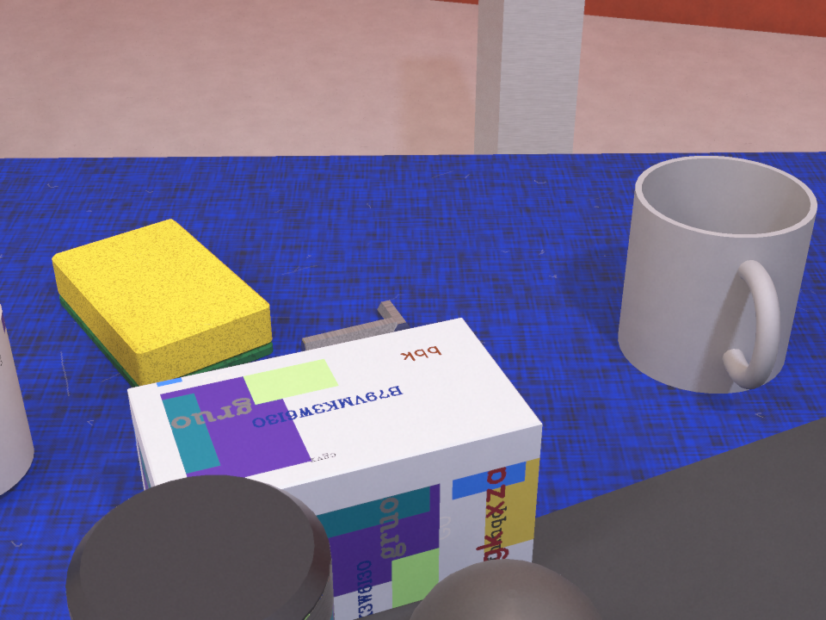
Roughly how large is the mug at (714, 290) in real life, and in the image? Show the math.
True span ≈ 11.7 cm
Edges: (703, 391), (730, 157)
Span in pixels = √((730 − 703)² + (391 − 157)²) = 236 px
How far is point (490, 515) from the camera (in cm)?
42.7
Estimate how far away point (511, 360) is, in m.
0.574
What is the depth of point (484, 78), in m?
1.852
